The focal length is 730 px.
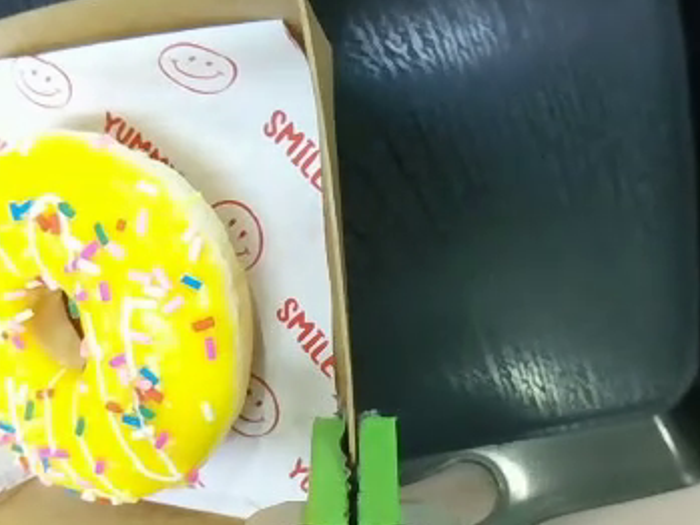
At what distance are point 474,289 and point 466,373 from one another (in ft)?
0.105

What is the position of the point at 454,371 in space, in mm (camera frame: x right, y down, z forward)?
(37, 38, 252)

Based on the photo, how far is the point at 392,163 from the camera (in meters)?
0.228

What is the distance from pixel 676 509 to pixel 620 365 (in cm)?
8.5

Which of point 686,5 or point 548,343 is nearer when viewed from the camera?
point 686,5

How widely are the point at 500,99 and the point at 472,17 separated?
27 mm

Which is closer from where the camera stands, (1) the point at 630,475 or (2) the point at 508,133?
(2) the point at 508,133

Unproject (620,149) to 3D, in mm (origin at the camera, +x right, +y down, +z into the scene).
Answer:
(88, -37, 224)

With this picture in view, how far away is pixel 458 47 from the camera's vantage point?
0.215m

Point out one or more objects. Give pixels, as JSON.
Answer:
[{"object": "paper-lined cardboard box", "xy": [323, 151]}, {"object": "yellow sprinkled donut", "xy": [77, 313]}]

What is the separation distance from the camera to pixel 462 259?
0.780 ft

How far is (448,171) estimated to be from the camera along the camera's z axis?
0.228m

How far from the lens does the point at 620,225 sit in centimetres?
23.2

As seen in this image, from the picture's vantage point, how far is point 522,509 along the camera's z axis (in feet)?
0.812

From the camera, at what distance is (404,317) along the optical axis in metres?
0.245

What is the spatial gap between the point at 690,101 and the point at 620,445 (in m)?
0.127

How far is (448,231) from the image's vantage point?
0.235m
